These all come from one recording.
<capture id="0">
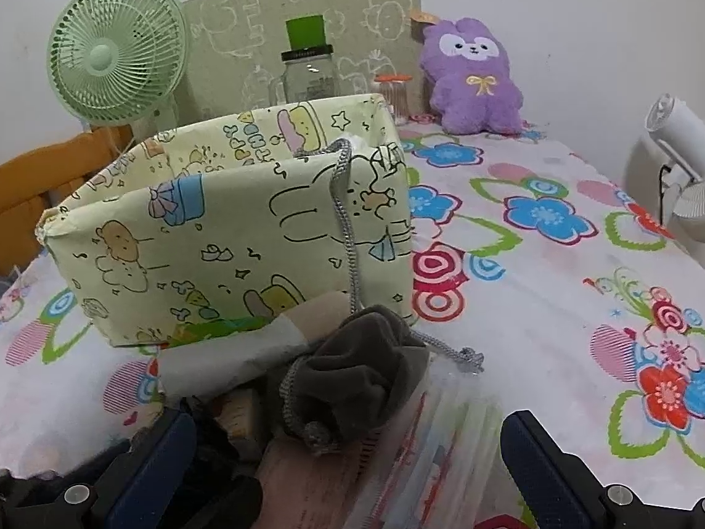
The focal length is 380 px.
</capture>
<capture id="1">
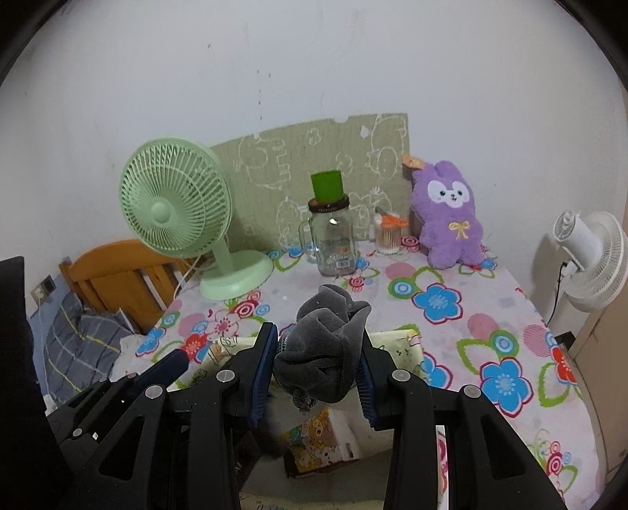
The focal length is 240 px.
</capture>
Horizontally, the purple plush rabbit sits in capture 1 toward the right.
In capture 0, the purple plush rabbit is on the right.
